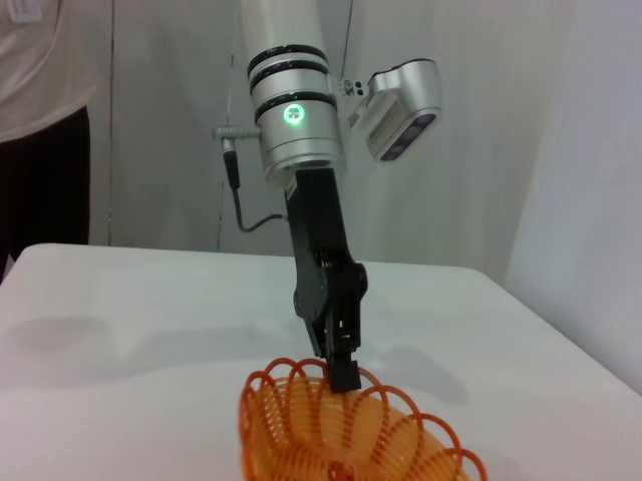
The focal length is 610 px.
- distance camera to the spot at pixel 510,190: 88.2 cm.
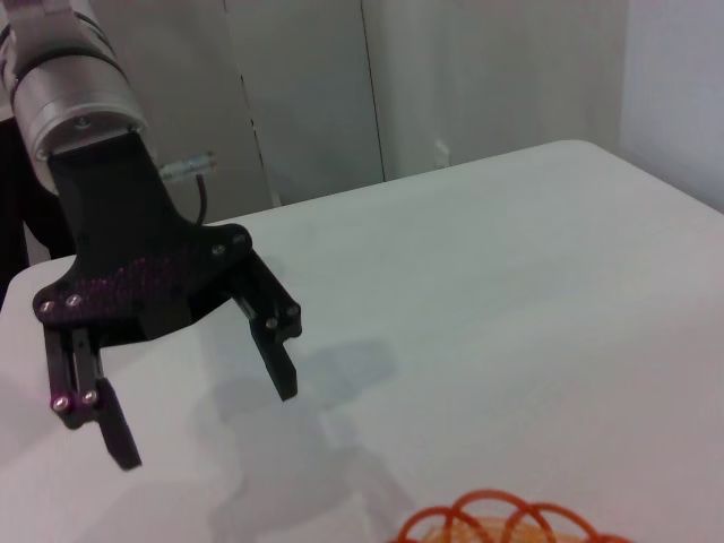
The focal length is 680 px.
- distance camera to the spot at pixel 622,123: 74.3 cm.
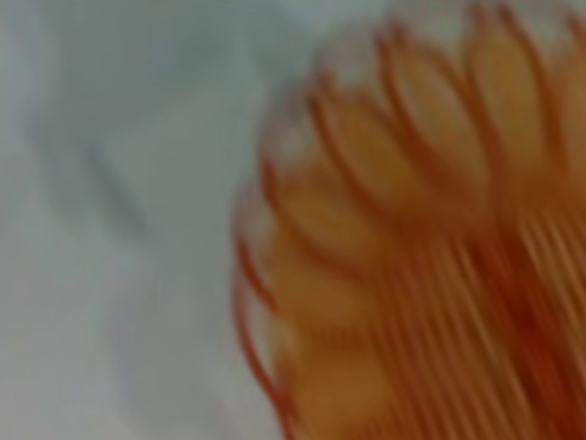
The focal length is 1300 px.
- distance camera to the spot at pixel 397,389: 34.7 cm.
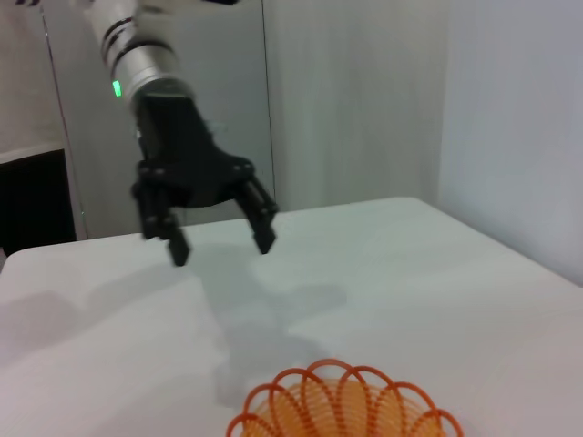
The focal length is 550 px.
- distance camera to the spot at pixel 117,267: 66.8 cm.
